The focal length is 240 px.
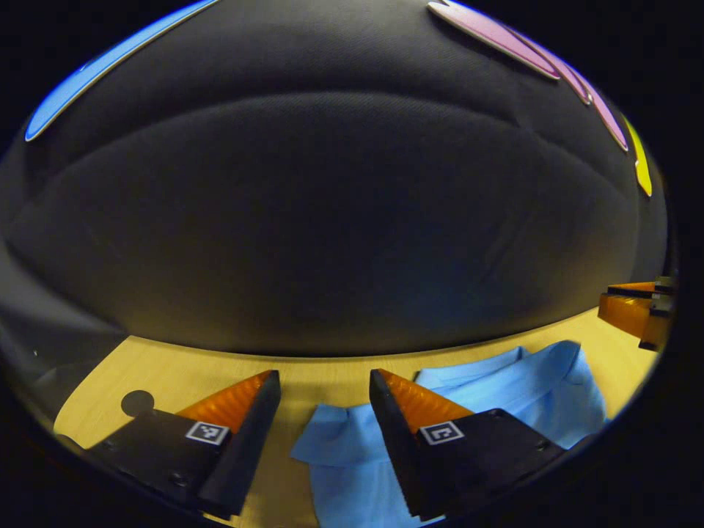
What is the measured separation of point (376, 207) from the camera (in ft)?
0.408

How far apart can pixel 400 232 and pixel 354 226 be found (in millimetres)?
28

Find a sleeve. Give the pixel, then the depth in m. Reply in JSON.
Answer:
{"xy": [334, 440], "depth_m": 0.152}

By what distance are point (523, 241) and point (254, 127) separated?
0.201 m

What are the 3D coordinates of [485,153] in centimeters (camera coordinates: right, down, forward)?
(7.7, -6.9, 10.3)

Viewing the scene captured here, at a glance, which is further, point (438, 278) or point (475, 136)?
point (438, 278)

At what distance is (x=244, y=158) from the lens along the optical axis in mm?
95

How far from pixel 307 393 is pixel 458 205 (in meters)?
0.232

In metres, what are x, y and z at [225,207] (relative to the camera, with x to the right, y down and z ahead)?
(-0.069, -0.036, 0.114)

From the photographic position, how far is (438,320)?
0.214 m

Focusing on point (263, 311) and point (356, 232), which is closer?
point (356, 232)

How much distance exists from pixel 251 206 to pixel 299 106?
0.065 m

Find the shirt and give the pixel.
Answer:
(517, 381)

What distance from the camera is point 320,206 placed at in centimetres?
12.1

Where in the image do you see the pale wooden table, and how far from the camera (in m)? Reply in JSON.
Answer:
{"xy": [172, 374], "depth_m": 0.188}

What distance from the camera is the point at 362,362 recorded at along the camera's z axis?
0.249m

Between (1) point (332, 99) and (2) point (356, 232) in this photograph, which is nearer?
(1) point (332, 99)

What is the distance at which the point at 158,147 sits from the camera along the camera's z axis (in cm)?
7.9

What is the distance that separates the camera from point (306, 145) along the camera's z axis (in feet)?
0.315

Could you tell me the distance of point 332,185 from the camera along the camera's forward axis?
0.113 metres
